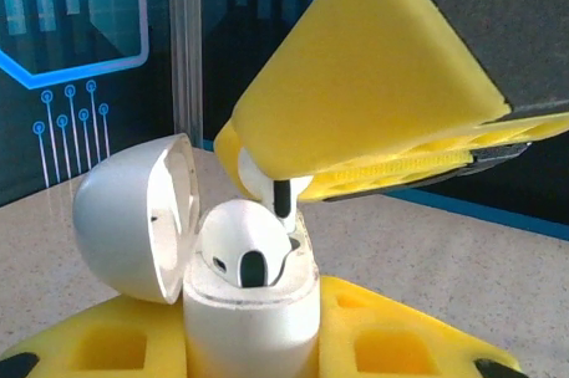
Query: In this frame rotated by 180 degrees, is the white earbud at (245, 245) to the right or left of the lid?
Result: Left
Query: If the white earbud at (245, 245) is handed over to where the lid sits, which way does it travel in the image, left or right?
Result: Left
